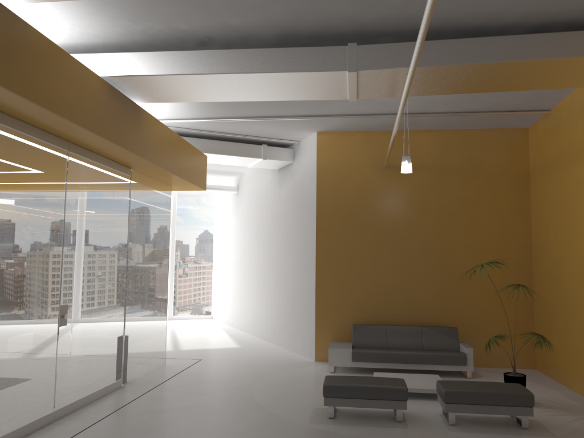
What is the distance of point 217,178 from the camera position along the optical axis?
51.8 ft

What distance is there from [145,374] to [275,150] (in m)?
5.29

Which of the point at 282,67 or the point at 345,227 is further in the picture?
the point at 345,227

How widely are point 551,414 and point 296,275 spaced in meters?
5.55

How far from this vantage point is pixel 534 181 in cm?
932

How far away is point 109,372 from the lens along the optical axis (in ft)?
23.4

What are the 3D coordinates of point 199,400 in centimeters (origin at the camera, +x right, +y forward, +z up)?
(-125, 680, -244)

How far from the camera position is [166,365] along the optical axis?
911cm

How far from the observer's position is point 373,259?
9.77 metres

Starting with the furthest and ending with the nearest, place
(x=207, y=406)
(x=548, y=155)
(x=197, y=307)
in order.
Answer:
(x=197, y=307) > (x=548, y=155) > (x=207, y=406)

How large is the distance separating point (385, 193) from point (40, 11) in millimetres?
6559

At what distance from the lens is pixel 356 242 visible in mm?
9832

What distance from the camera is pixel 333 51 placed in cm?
573

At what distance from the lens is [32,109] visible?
487cm

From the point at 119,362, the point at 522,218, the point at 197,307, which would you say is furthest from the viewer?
the point at 197,307

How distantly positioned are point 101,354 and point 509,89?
6395mm

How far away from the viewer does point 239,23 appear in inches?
221

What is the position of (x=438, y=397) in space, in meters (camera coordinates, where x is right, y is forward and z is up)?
(1.83, 6.31, -2.23)

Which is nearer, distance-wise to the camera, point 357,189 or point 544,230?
point 544,230

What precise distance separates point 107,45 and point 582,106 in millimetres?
6597

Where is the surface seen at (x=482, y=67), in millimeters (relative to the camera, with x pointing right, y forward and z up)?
(2110, 5611, 1686)

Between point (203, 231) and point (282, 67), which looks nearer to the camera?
point (282, 67)

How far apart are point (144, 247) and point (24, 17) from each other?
3850 millimetres
